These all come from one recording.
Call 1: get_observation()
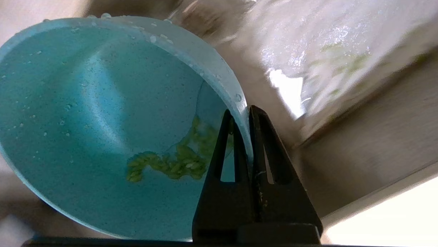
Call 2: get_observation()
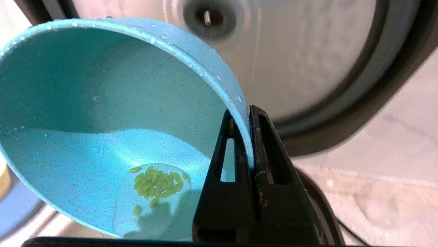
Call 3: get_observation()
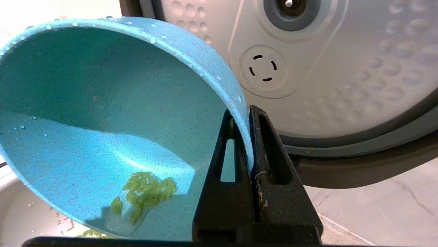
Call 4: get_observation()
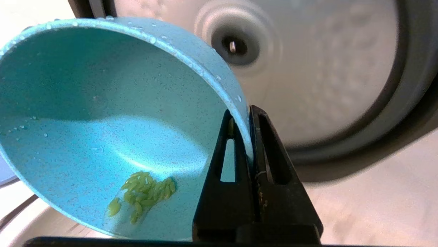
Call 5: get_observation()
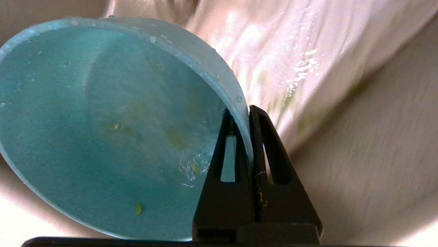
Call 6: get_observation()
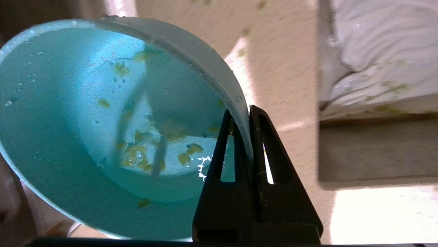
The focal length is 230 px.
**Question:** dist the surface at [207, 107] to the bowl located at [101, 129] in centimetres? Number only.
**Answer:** 7.5

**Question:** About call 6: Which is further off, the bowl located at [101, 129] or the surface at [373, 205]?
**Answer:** surface at [373, 205]

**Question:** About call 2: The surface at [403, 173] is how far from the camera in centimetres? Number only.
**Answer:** 40.0

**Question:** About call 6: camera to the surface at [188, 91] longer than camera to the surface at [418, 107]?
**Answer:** no

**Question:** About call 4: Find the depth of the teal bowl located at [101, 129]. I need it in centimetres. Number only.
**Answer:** 16.9

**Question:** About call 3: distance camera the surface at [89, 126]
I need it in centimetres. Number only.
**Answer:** 16.8

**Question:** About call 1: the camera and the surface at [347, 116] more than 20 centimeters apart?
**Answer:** yes

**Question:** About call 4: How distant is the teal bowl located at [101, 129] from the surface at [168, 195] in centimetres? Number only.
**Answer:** 6.9

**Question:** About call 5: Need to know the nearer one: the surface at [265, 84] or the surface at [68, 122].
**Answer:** surface at [68, 122]

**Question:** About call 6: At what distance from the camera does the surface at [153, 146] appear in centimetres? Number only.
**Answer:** 16.2

